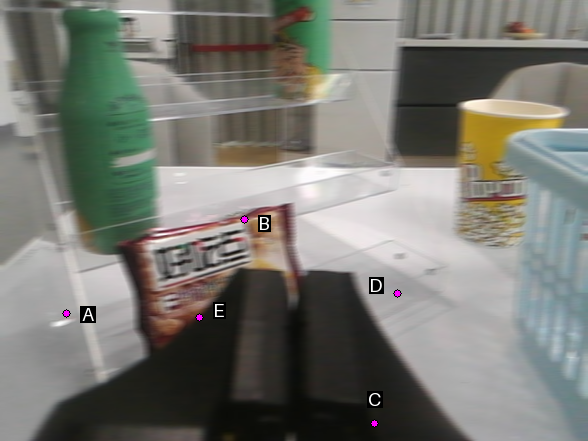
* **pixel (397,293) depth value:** 493 mm
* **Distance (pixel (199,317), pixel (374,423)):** 41 mm
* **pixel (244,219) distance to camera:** 364 mm
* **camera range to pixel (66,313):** 453 mm
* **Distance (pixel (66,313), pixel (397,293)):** 342 mm
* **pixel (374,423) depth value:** 64 mm
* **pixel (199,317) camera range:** 90 mm
